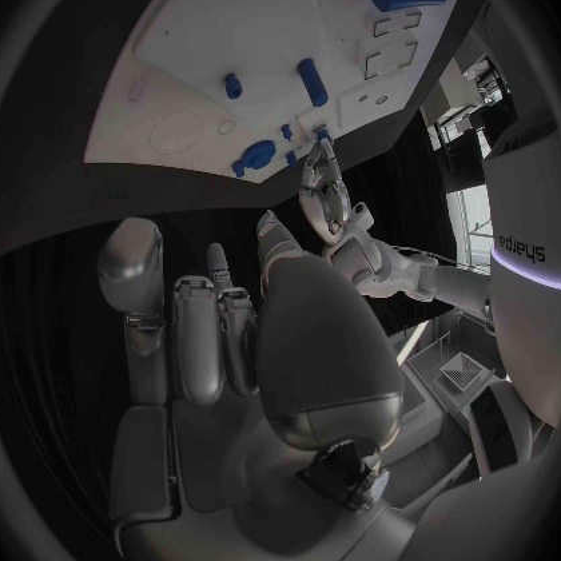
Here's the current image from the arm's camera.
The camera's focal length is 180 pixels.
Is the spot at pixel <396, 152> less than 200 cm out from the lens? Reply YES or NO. YES
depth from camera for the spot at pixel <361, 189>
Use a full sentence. Measured from the camera, the spot at pixel <361, 189> is 124.3 cm away.
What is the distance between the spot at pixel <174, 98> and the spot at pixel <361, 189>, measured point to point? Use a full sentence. From the spot at pixel <174, 98> to the spot at pixel <361, 189> it is 141.2 cm.
